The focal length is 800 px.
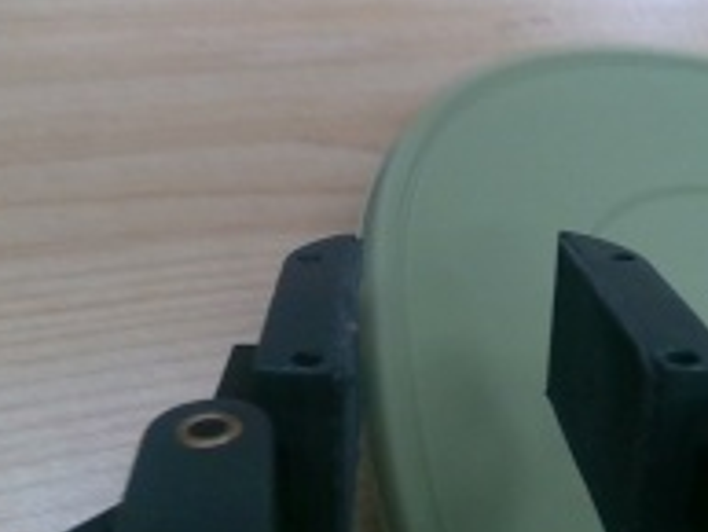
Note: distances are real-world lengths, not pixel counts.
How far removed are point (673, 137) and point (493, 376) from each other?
3.07 inches

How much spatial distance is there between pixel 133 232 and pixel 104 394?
0.109ft

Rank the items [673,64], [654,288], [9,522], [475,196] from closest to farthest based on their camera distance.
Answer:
1. [654,288]
2. [9,522]
3. [475,196]
4. [673,64]

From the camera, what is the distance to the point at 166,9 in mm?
187

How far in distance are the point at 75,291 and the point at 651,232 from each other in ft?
0.372

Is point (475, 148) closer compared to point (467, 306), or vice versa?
point (467, 306)

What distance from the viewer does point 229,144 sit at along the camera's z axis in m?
0.169

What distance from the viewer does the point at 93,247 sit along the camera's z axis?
0.155m

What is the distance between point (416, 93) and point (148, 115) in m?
0.059

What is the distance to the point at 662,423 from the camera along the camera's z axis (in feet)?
0.241

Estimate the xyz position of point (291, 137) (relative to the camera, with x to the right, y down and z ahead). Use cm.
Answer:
(-1.3, -2.8, 17.1)

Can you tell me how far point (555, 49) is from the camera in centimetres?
18.8

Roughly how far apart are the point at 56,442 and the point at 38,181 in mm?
55

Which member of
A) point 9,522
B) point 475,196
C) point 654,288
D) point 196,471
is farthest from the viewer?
point 475,196

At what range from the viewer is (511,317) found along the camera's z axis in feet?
0.454

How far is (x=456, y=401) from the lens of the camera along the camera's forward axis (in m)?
0.123

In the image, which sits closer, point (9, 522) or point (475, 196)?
point (9, 522)

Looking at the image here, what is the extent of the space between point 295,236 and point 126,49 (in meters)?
0.062

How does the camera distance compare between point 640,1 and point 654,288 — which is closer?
point 654,288

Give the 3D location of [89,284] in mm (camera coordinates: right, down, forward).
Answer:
(-50, 3, 152)

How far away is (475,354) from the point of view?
131 mm

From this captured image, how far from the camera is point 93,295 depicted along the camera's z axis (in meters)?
0.151

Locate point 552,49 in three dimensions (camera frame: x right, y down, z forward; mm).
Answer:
(47, -52, 188)
